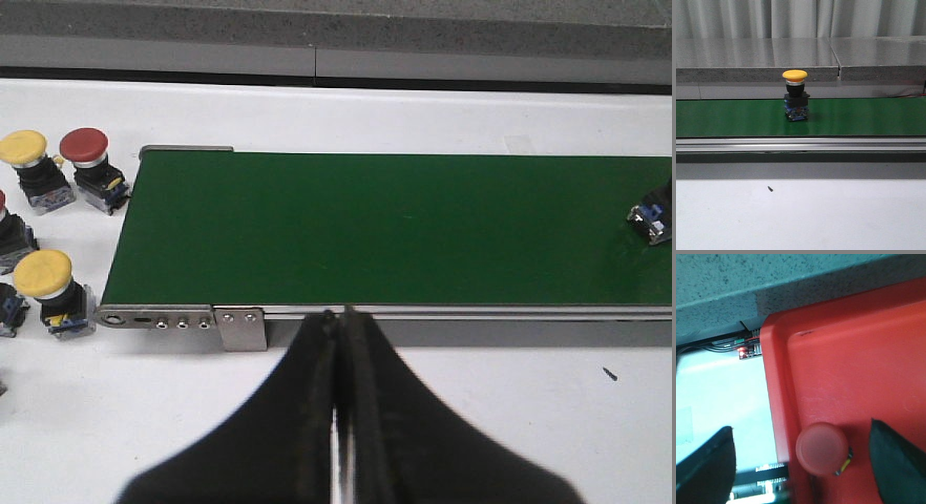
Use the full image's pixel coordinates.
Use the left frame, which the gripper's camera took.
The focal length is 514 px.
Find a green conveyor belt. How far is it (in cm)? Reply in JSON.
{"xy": [399, 225], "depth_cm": 40.5}
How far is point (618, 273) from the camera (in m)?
0.39
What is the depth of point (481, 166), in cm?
44.9
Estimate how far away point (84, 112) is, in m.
0.56
